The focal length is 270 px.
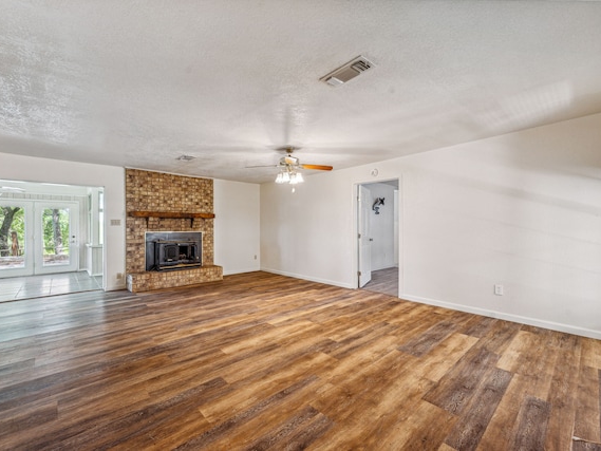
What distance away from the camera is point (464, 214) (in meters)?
3.90

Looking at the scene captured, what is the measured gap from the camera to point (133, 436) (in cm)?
160

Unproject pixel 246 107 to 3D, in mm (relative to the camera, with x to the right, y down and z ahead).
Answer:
(-523, -1147, 2616)

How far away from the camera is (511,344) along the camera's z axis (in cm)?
284

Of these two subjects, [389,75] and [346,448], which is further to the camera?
[389,75]

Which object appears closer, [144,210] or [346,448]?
[346,448]

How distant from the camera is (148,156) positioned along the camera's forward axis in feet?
14.9

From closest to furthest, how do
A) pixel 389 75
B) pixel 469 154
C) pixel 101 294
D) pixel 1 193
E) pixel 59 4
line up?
1. pixel 59 4
2. pixel 389 75
3. pixel 469 154
4. pixel 101 294
5. pixel 1 193

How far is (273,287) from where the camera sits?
17.9 ft

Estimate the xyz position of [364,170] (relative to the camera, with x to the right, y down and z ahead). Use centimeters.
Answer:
(121, -104, 511)

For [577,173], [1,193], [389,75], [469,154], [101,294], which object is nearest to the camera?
[389,75]

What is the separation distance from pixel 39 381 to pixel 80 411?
721mm

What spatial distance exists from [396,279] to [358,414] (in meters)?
4.79

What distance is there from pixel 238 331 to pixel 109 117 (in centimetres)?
274

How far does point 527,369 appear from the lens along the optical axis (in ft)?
7.79

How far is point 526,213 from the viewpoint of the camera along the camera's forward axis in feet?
11.1

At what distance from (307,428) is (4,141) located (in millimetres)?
5096

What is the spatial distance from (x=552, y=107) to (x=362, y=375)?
10.4 feet

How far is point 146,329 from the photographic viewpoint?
129 inches

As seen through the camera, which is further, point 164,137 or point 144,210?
point 144,210

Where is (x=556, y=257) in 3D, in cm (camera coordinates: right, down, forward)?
(300, 37, 319)

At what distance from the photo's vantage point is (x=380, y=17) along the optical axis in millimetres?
1497

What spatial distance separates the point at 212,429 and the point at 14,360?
228cm
